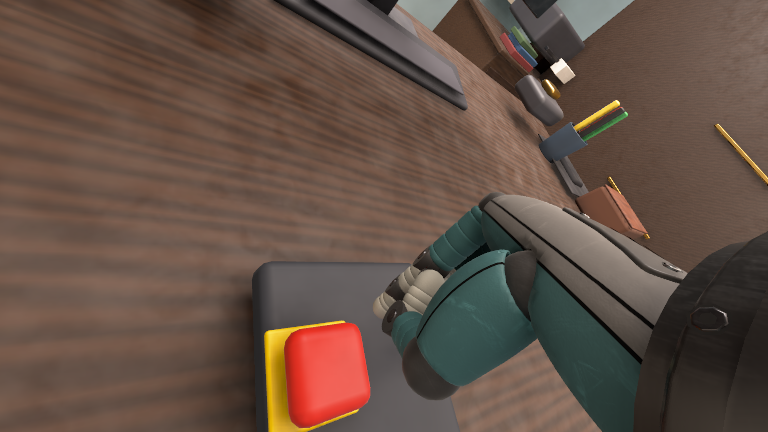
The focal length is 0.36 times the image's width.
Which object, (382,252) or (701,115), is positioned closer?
(382,252)

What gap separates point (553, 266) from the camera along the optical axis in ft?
0.212

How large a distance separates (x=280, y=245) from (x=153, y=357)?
102 mm

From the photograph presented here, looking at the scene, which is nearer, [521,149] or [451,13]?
[521,149]

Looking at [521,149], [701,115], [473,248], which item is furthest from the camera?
[701,115]

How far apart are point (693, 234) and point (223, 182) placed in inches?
80.70

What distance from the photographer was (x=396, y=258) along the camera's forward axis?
0.311 meters

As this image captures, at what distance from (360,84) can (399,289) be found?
377mm

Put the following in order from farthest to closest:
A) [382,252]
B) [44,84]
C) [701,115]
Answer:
[701,115] > [382,252] > [44,84]

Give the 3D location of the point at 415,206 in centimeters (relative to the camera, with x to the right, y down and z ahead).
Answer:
(4.1, -1.2, 37.7)

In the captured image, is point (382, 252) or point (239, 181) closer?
point (239, 181)

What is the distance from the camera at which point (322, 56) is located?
15.92 inches

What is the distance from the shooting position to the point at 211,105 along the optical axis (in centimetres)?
25.6

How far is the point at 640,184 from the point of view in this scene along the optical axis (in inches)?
63.59

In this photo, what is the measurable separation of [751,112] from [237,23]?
6.984 ft

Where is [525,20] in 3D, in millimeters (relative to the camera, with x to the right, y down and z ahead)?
(882, -1218, 1823)

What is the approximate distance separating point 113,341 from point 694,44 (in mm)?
2411

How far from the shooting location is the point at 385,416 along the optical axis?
183 millimetres

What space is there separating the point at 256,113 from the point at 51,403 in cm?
23.9

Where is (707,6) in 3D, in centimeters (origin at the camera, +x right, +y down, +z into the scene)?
(165.0, -106.9, 149.3)

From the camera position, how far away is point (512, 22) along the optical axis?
307.9 cm

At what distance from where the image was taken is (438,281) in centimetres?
11.7

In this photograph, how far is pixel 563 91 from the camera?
1975mm
